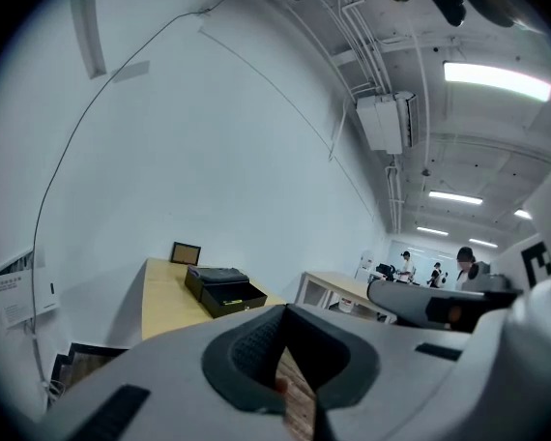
### Which is closest to the camera between pixel column 354, row 266 and the box at column 222, row 286?
Weighing pixel column 354, row 266 against the box at column 222, row 286 for camera distance, the nearer is the box at column 222, row 286.

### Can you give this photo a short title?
Gripper's view of a bright workshop

### Tell which is farther away: pixel column 390, row 182 or pixel column 336, row 250.
Between pixel column 336, row 250 and pixel column 390, row 182, the one that lies farther from the camera is pixel column 390, row 182.

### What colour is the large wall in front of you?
White

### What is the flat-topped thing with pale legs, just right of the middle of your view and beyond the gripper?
It's a table with a light wood-coloured top.

